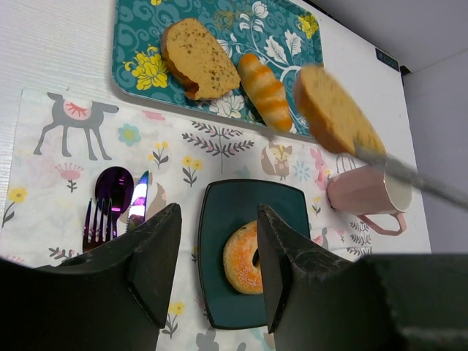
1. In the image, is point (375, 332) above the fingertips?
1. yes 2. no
2.
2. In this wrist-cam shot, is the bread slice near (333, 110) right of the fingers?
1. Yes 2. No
1.
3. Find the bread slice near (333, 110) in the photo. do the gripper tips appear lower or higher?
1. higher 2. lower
2.
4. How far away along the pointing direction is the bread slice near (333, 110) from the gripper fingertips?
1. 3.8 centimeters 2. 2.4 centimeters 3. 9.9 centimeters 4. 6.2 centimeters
4.
